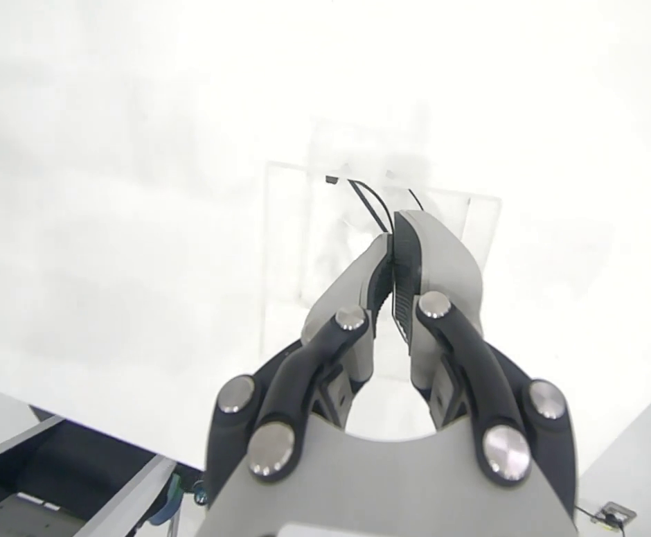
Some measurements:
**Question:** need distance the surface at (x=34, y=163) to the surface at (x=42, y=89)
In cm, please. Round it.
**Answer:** Approx. 4 centimetres.

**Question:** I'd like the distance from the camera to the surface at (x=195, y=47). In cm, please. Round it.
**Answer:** Approx. 15 centimetres.

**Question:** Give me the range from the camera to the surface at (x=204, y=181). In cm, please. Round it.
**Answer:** Approx. 18 centimetres.

